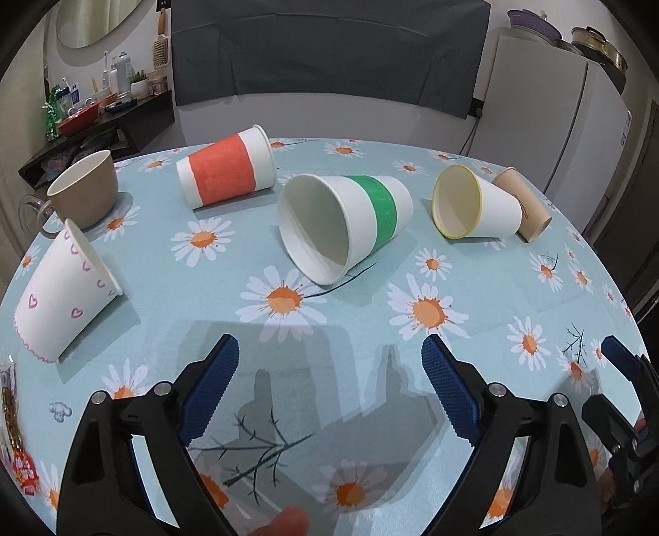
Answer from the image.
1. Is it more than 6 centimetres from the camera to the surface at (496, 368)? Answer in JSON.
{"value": true}
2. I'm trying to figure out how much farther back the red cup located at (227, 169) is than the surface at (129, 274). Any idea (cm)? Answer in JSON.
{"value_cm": 4.0}
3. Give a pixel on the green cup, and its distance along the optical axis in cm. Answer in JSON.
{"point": [350, 223], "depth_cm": 14.0}
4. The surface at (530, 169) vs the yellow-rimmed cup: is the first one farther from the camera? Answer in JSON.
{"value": true}
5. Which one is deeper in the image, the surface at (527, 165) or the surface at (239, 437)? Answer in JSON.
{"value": "surface at (527, 165)"}
